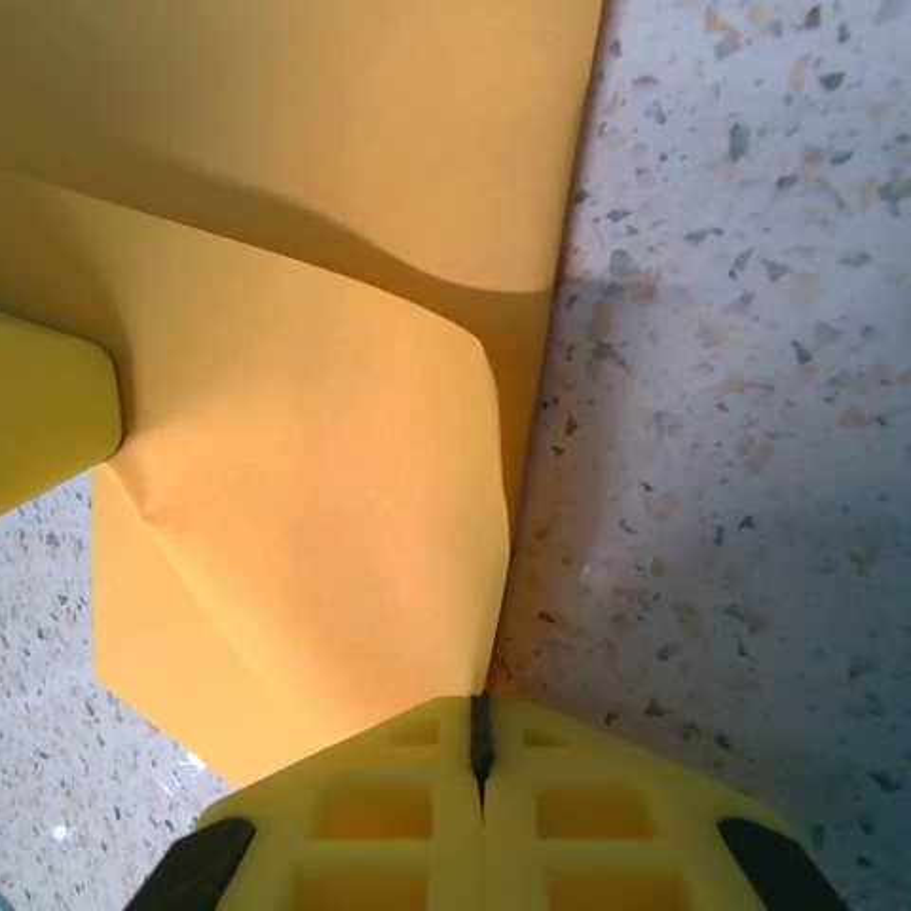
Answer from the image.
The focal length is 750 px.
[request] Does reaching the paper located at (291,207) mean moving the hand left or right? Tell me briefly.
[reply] left
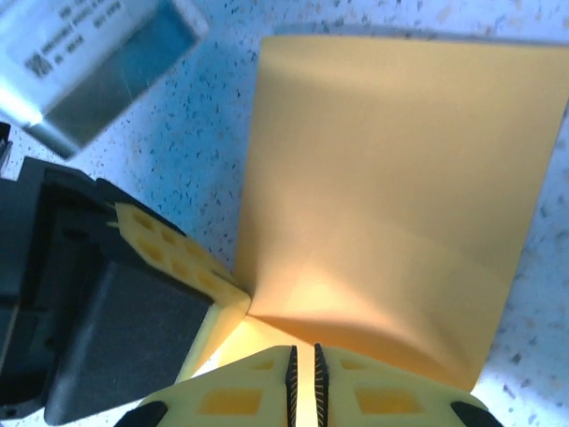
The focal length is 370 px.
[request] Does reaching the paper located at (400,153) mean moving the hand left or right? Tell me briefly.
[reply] right
